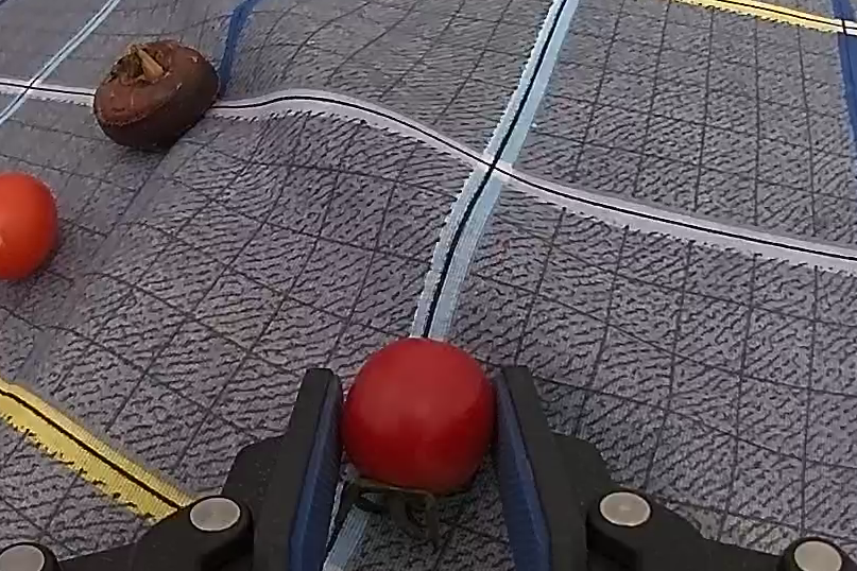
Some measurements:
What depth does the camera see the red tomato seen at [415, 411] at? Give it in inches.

4.2

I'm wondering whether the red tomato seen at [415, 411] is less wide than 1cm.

no

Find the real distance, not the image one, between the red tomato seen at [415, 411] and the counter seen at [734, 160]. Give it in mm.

114

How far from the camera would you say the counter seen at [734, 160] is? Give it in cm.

16.2

